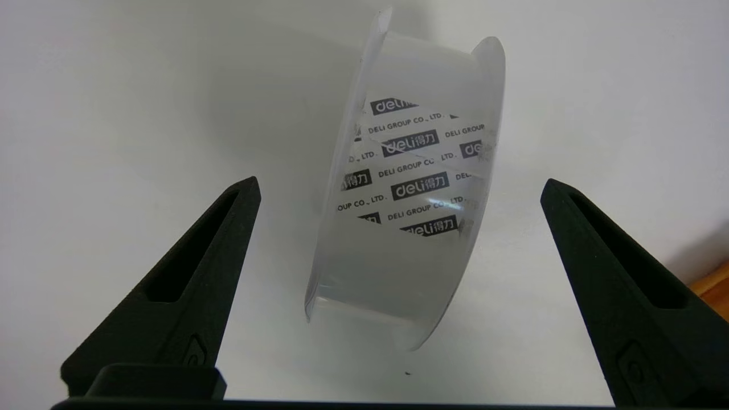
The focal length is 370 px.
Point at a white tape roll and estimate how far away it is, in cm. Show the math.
Position in the image: (418, 131)
Opposite edges: (333, 162), (486, 200)
Size in the image = √((486 - 333)² + (200 - 162)²) = 158 px
Real size ≈ 3.7 cm
Distance from the camera = focal length × real size / size in the image = 370 × 3.7 / 158 = 8.7 cm
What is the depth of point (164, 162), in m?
0.184
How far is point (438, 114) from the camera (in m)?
0.086
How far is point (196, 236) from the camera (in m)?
0.089
